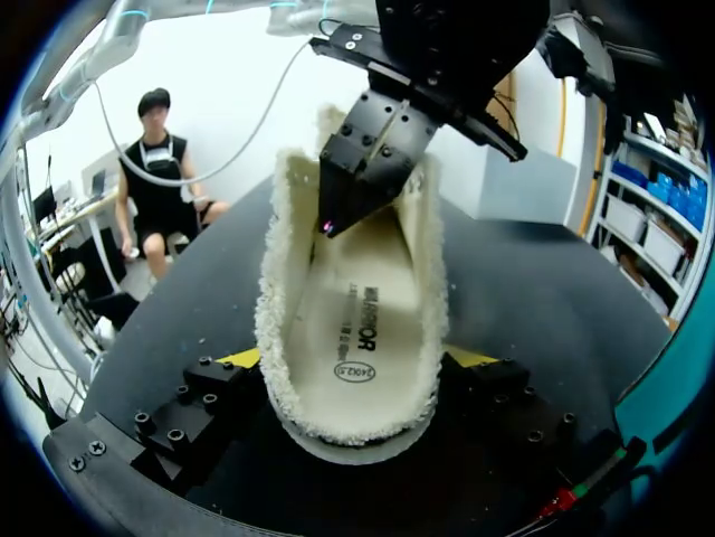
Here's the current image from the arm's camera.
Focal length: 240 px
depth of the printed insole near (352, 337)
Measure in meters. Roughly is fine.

0.11m

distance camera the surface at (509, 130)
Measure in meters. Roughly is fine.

1.19m

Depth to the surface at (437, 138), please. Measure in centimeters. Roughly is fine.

41cm

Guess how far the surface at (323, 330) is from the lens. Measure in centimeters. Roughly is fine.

11cm

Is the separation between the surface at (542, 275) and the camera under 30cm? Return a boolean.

true

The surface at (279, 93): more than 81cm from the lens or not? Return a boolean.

true

